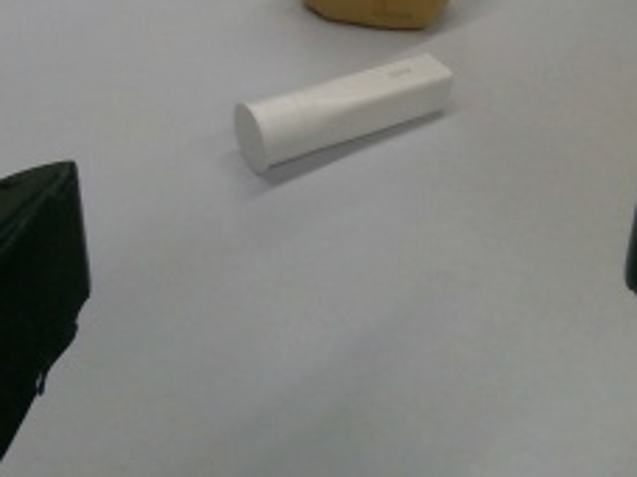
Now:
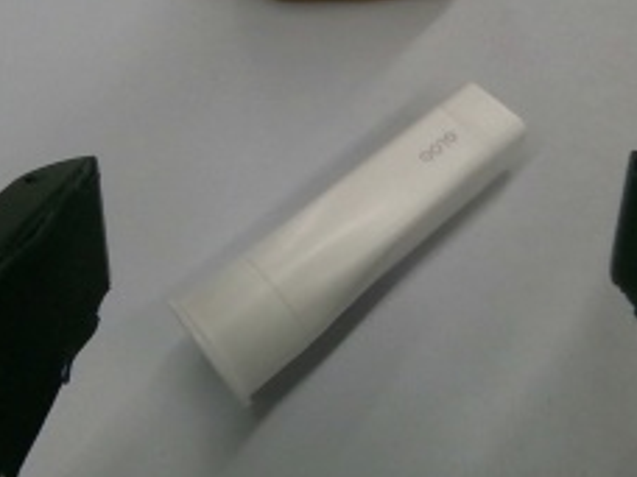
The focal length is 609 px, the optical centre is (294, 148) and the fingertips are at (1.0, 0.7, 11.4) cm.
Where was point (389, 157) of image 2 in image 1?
[371, 72]
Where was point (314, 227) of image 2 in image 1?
[323, 90]
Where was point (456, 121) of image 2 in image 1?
[414, 65]
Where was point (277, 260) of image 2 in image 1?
[302, 98]
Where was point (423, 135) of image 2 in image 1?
[393, 66]
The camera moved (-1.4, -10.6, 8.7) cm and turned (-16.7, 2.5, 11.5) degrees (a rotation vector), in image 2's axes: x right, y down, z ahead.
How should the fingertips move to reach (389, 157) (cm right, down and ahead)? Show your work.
Same point in image 1: (371, 72)
Lens distortion: small
With the camera's turn undone = (371, 72) rotated by (16.7, -2.5, -11.5) degrees = (313, -132)
Parallax in y = -132 - 157 = -289 px
Pixels from centre = -132 - 148 = -280 px
Depth = (focal length * move down - pixels from centre * move ahead) / parallax = (609 * (-10.6) - (-280) * 8.7) / (-289) = (-6455.4 - (-2436)) / (-289) = -4019.4 / (-289) = 13.9 cm
Right of the camera = (x - centre x) * depth / focal length = (389 - 294) * 13.9 / 609 = 2.2 cm
Down from the camera = (y - centre y) * depth / focal length = (157 - 148) * 13.9 / 609 = 0.2 cm
From the fingertips = (right, down, depth) - fingertips = (2.2, 0.2, 13.9) - (1.0, 0.7, 11.4) = (1.2, -0.5, 2.5) cm
Would closing now pinch that exact spot? no
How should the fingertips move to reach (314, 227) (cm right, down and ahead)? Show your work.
Same point in image 1: (323, 90)
Lens distortion: small
With the camera's turn undone = (323, 90) rotated by (16.7, -2.5, -11.5) degrees = (266, -101)
Parallax in y = -101 - 227 = -328 px
Pixels from centre = -101 - 148 = -249 px
Depth = (focal length * move down - pixels from centre * move ahead) / parallax = (609 * (-10.6) - (-249) * 8.7) / (-328) = (-6455.4 - (-2166.3)) / (-328) = -4289.1 / (-328) = 13.1 cm
Right of the camera = (x - centre x) * depth / focal length = (314 - 294) * 13.1 / 609 = 0.4 cm
Down from the camera = (y - centre y) * depth / focal length = (227 - 148) * 13.1 / 609 = 1.7 cm
From the fingertips = (right, down, depth) - fingertips = (0.4, 1.7, 13.1) - (1.0, 0.7, 11.4) = (-0.6, 1.0, 1.7) cm
Would closing now pinch that exact spot? maybe
